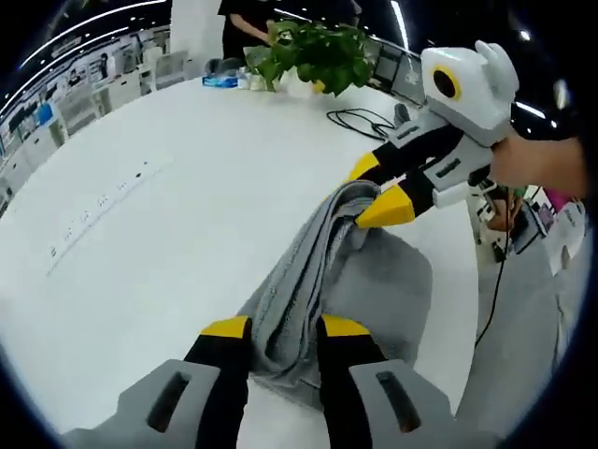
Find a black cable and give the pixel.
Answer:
(360, 120)

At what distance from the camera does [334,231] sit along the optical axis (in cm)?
15.2

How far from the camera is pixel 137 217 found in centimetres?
19.7

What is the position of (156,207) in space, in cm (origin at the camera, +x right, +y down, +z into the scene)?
(-17.7, -2.8, 21.3)

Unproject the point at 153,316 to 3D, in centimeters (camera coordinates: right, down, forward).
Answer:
(-13.0, 8.2, 13.9)

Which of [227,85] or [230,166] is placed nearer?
[230,166]

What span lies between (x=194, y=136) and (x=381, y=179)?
0.345 metres

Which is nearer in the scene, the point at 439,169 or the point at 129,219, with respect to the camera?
the point at 439,169

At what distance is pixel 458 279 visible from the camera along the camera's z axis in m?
0.233

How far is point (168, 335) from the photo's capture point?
133mm

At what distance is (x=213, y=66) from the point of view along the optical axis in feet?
1.771

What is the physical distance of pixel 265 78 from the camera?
1.520 feet

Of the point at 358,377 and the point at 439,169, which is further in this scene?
the point at 439,169

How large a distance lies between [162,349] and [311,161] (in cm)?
33.5

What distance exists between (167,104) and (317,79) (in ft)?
1.513

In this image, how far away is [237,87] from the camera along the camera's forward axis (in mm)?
565

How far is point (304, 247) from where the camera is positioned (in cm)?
13.3

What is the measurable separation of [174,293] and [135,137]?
1.305 feet
